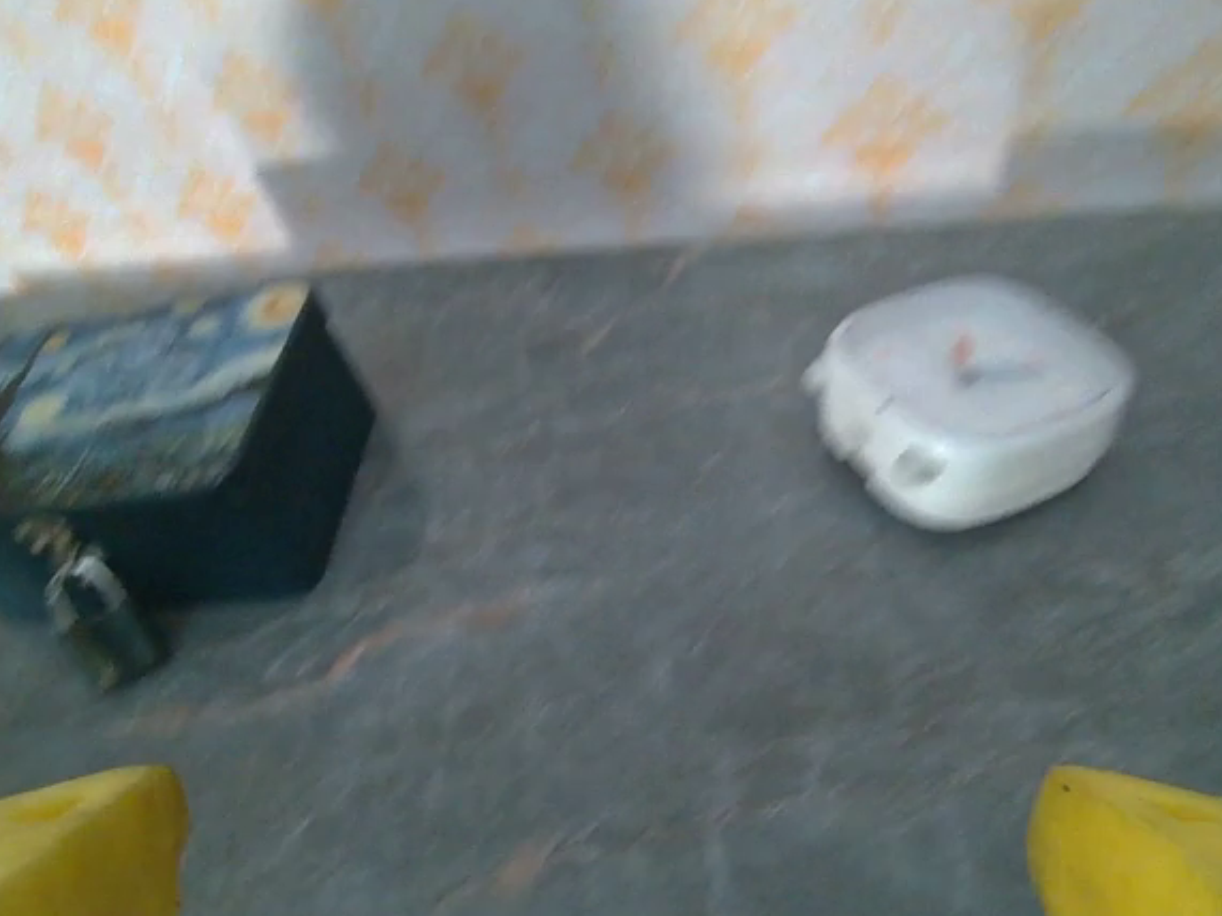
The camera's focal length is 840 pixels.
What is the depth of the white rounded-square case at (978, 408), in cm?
30.5
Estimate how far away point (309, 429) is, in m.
0.36
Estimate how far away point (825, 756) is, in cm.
26.3
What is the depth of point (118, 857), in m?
0.08
